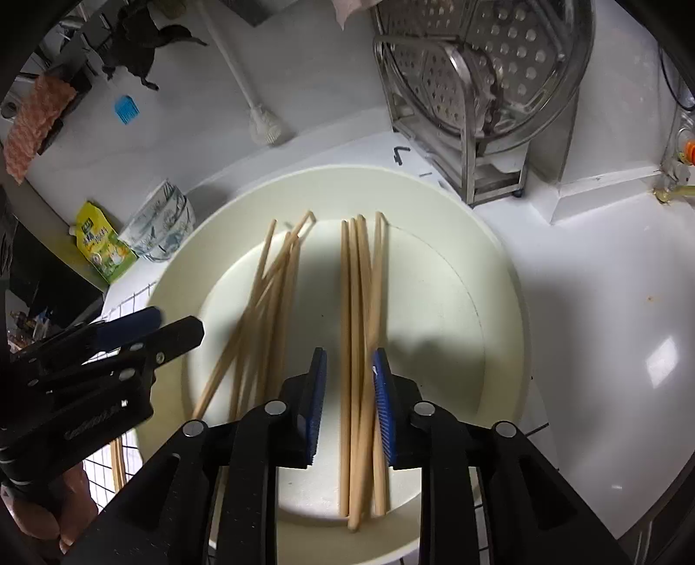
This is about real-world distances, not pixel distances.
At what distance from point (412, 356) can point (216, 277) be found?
0.691 ft

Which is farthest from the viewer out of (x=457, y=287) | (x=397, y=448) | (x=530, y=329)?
(x=457, y=287)

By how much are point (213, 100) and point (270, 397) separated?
1.300ft

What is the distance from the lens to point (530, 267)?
0.662 feet

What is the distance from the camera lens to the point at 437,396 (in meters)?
0.156

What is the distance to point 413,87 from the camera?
0.794 ft

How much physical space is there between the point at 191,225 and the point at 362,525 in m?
0.411

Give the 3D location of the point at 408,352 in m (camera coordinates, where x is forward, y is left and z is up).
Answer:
(0.176, -0.041, -0.038)

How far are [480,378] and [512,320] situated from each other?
5.2 cm

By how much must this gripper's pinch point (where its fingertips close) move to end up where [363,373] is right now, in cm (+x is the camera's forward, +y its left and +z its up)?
(4.7, -0.9, -1.6)

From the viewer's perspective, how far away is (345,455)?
0.494 feet

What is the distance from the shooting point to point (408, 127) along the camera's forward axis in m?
0.328

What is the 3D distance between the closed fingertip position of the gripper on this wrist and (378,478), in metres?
0.077

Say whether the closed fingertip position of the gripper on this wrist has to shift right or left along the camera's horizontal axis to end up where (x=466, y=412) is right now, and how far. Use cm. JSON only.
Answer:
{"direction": "right", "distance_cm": 7.3}

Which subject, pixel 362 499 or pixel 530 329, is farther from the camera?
pixel 362 499

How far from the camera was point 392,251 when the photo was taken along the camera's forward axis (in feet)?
0.718

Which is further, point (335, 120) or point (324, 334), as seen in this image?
point (335, 120)

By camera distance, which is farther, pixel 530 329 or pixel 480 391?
pixel 480 391

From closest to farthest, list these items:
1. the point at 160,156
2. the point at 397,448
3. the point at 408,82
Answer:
the point at 397,448 < the point at 408,82 < the point at 160,156

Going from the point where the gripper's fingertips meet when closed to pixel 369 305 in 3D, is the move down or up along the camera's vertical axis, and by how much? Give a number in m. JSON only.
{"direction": "up", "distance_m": 0.030}

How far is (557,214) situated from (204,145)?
488mm

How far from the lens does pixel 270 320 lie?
0.216 meters

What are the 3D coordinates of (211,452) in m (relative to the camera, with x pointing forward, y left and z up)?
(0.061, 0.040, -0.046)

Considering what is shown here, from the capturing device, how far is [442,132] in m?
0.230

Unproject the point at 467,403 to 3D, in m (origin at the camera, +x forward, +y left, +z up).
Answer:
(0.148, -0.075, -0.068)

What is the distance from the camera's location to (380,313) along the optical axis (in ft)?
0.639

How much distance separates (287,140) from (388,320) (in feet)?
1.103
